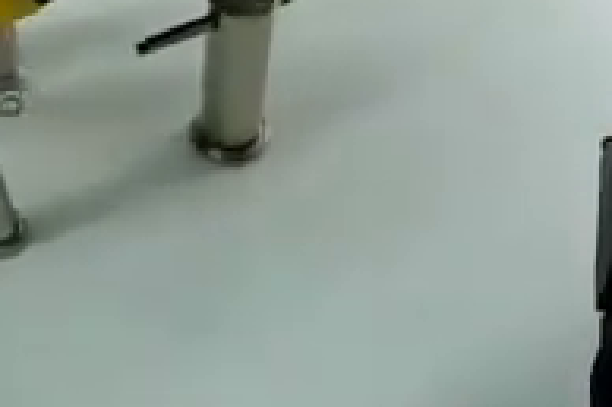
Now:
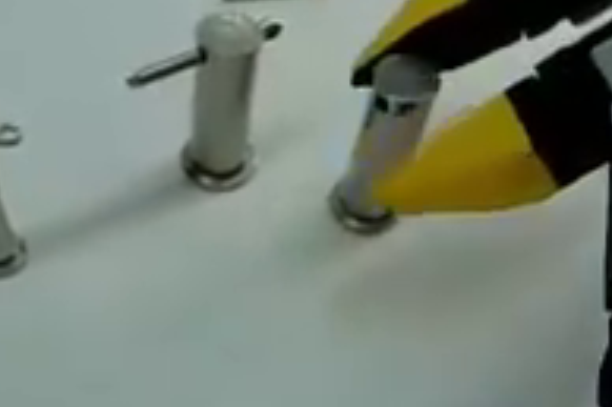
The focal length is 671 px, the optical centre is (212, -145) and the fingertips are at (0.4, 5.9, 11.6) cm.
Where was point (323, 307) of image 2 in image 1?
[330, 289]
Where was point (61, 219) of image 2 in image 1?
[66, 195]
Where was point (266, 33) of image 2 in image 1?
out of view
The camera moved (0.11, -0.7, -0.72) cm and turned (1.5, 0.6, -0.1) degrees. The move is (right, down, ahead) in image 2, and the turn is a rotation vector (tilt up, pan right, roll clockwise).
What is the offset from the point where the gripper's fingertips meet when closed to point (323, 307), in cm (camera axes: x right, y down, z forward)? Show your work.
Same point in image 1: (330, 289)
Lens distortion: too large to triangulate
Depth by eye ≈ 16.7 cm
Right of the camera ≈ 3.4 cm
Down from the camera ≈ 13.6 cm
Offset = (right, down, depth) - fingertips = (3.4, 13.6, 16.7) - (0.4, 5.9, 11.6) = (3.0, 7.7, 5.1) cm
Between the fingers? no
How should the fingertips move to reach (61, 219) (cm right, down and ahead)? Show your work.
Same point in image 1: (66, 195)
Lens distortion: too large to triangulate
Depth by eye ≈ 19.3 cm
Right of the camera ≈ -4.9 cm
Down from the camera ≈ 11.9 cm
Offset = (right, down, depth) - fingertips = (-4.9, 11.9, 19.3) - (0.4, 5.9, 11.6) = (-5.3, 6.0, 7.7) cm
Between the fingers? no
